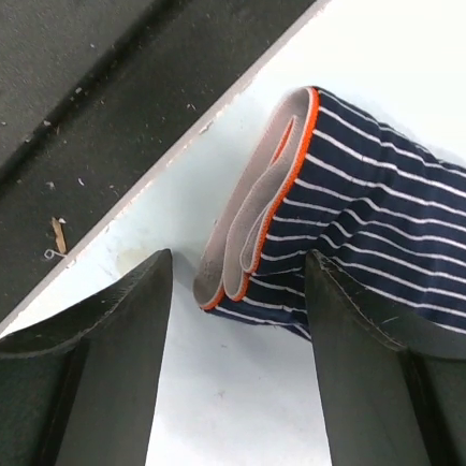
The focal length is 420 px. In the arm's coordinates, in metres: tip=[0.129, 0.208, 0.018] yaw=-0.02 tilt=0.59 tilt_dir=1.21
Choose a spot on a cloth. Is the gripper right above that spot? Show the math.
Cloth: at (446, 241)
Where the gripper would land: (236, 258)
Offset right in the image ≈ 0.078 m
Offset up in the image ≈ 0.003 m
Image right, in the arm's axes = (cos(yaw), sin(yaw)) = (cos(-0.02), sin(-0.02)) = (1.000, -0.020)
Image up, in the arm's axes = (-sin(yaw), cos(yaw)) = (0.020, 1.000)
Move = offset right × image right + offset up × image up = 0.078 × (1.000, -0.020) + 0.003 × (0.020, 1.000) = (0.078, 0.001) m
New position = tip + move = (0.129, 0.208) + (0.078, 0.001) = (0.207, 0.209) m
Distance to move = √(0.078² + 0.001²) = 0.078 m
Lined up (within 0.02 m)? 0.078 ≥ 0.02, so no
